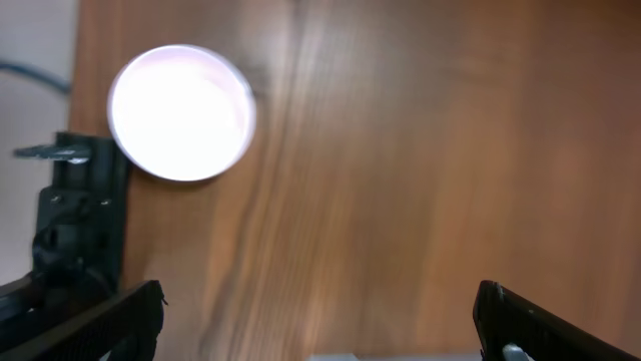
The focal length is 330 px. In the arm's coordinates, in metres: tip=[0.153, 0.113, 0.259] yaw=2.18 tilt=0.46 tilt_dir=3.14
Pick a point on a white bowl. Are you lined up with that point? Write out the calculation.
White bowl: at (181, 106)
Where the gripper would land: (251, 190)
Offset right in the image: about -0.070 m
Offset up in the image: about 0.088 m
Image right, in the arm's axes = (cos(yaw), sin(yaw)) = (cos(2.18), sin(2.18)) = (-0.572, 0.820)
Image up, in the arm's axes = (-sin(yaw), cos(yaw)) = (-0.820, -0.572)
Move = offset right * image right + offset up * image up = -0.070 * (-0.572, 0.820) + 0.088 * (-0.820, -0.572) = (-0.032, -0.108) m
New position = tip + move = (0.153, 0.113) + (-0.032, -0.108) = (0.121, 0.005) m
Length of the move = sqrt((-0.032)^2 + (-0.108)^2) = 0.113 m
Lined up (within 0.02 m)? 0.113 >= 0.02, so no
